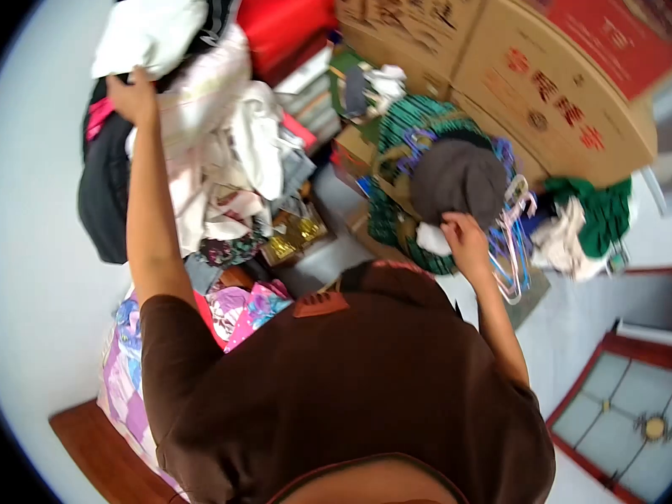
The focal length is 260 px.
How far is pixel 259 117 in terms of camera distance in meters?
0.58

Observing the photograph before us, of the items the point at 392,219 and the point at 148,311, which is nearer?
the point at 148,311

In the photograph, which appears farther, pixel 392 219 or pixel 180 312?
pixel 392 219

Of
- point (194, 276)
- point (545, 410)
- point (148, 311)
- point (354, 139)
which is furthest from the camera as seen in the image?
point (545, 410)

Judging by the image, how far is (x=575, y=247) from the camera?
0.44 metres

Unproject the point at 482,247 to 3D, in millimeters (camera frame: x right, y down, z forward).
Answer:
(245, -5, 385)

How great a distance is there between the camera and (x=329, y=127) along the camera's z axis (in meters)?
1.08

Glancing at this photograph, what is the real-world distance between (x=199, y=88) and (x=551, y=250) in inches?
35.44

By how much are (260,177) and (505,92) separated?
0.66 meters

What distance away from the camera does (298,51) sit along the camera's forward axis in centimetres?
59.1

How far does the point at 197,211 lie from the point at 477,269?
0.62 m

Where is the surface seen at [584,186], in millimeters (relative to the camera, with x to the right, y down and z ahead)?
(577, -146, 377)

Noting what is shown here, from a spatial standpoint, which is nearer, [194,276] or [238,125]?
[238,125]

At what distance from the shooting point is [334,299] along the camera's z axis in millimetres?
330

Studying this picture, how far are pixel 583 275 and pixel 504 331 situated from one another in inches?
17.06

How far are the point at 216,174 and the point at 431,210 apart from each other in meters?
0.51

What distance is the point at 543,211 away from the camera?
58.1cm

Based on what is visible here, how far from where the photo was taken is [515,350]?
13.11 inches

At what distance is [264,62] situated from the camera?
0.54m

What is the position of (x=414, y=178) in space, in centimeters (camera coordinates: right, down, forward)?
(17.6, -16.6, 55.1)

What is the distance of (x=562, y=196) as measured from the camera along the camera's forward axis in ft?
1.45

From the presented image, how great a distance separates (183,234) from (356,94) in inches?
25.00

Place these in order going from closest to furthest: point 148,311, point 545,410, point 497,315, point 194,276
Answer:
point 148,311, point 497,315, point 194,276, point 545,410
